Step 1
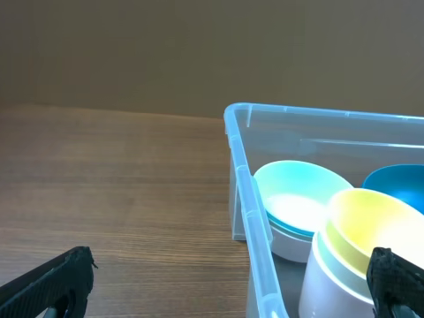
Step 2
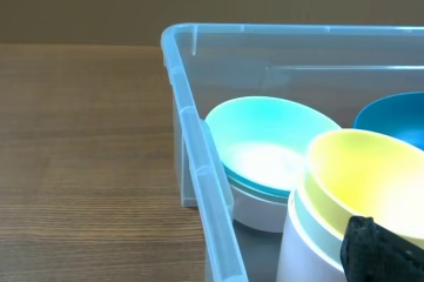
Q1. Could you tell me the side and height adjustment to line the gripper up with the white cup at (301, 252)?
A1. Right 72 mm, then down 82 mm

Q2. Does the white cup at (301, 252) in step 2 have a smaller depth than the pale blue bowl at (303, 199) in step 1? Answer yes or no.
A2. Yes

